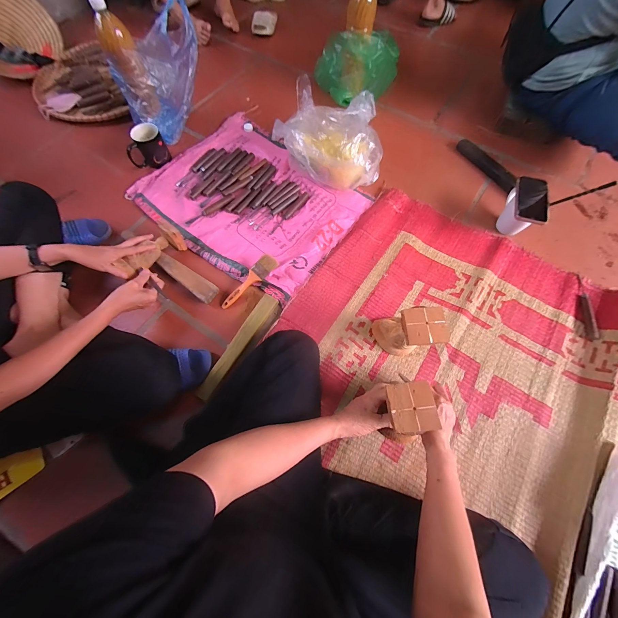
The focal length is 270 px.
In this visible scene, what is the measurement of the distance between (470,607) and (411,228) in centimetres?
74.3

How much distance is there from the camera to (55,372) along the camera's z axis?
497mm

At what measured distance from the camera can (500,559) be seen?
408 mm

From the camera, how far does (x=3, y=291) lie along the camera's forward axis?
1.915 feet

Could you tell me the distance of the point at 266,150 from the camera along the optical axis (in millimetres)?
880

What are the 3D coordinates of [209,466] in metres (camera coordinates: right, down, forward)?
(-0.119, 0.189, 0.323)

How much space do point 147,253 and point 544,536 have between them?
1020 mm

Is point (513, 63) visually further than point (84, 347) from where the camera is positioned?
Yes

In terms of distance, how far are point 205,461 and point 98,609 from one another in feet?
0.61

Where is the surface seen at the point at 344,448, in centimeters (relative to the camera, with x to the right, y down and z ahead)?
(7.5, 29.6, 57.4)

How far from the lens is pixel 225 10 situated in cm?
108.2

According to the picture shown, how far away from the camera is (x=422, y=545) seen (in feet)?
1.19

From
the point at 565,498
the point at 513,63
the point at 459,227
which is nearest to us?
the point at 565,498

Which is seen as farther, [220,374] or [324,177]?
[324,177]

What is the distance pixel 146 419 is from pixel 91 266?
360 mm

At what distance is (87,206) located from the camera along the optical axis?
93.5 cm

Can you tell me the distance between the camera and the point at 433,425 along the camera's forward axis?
440 mm

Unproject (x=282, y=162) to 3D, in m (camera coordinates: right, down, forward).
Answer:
(-0.083, -0.467, 0.862)

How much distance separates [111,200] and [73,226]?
34.5 cm

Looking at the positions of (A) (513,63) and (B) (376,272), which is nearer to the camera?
(B) (376,272)

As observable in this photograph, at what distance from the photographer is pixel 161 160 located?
0.84 m

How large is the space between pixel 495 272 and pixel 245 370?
69.2 cm

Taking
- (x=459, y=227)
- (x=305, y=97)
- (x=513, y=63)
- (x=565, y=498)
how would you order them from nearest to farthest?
(x=565, y=498) → (x=305, y=97) → (x=459, y=227) → (x=513, y=63)
